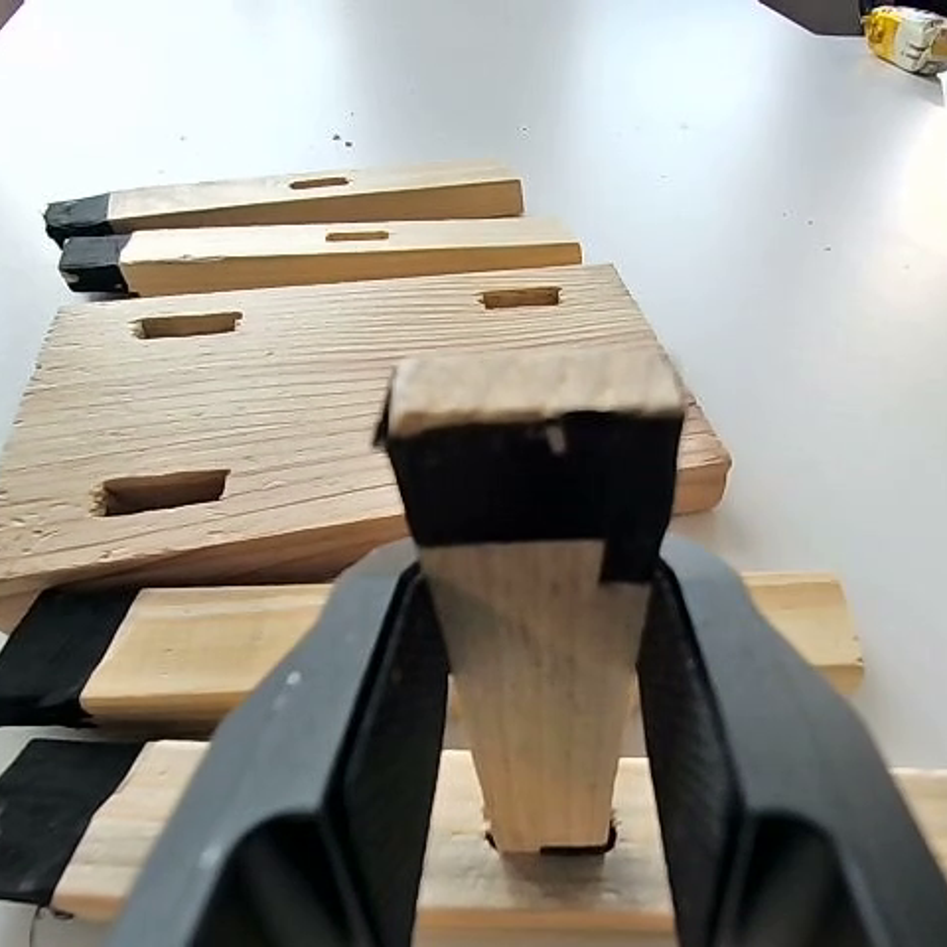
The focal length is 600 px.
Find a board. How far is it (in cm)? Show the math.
Position in the image: (298, 255)
Edge pixels: (60, 267), (576, 243)
Size in the image = √((576 − 60)² + (267 − 243)²) = 517 px
True size ≈ 21.4 cm
Distance from the camera = focal length × true size ÷ size in the image = 600 × 21.4 ÷ 517 = 24.8 cm
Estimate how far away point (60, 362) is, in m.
0.201
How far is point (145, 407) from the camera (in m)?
0.185
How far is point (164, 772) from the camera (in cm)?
13.1
